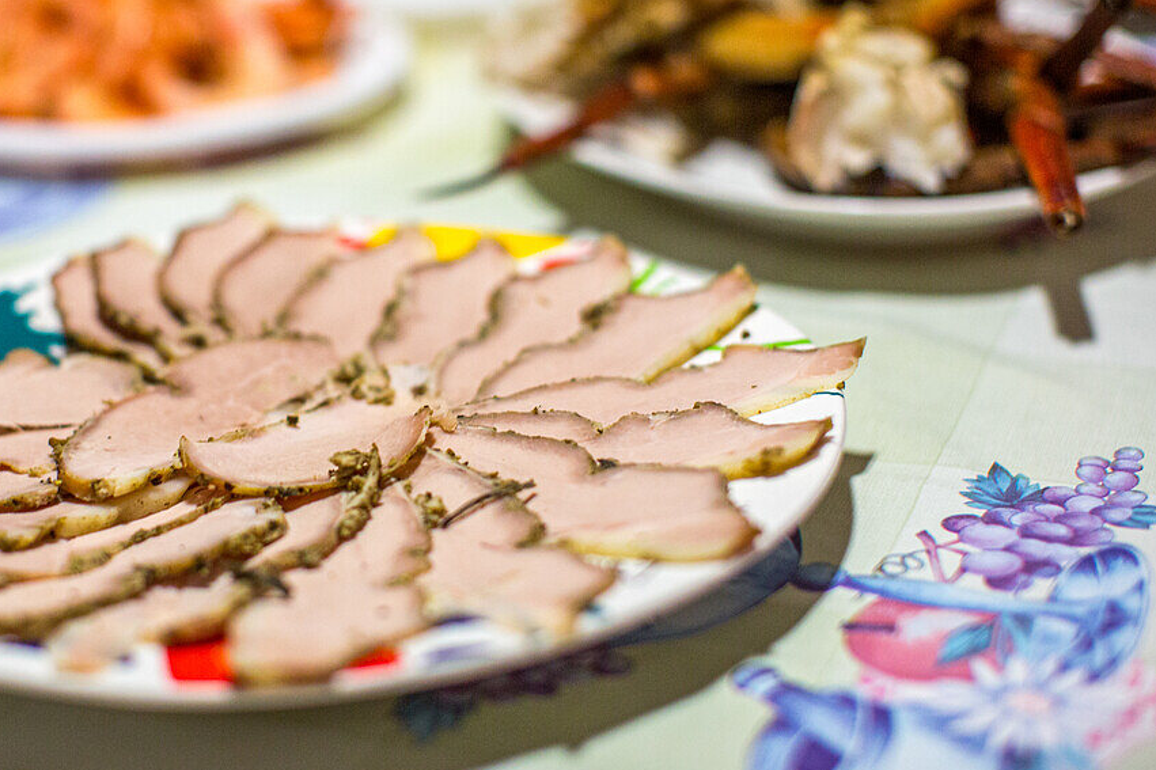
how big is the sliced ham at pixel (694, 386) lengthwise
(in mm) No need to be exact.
92
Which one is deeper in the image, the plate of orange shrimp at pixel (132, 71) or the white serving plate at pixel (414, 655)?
plate of orange shrimp
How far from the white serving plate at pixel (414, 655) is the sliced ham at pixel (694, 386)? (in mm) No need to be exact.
114
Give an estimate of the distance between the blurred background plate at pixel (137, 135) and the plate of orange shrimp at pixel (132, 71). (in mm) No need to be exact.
46
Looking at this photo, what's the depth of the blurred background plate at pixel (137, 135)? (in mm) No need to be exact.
622
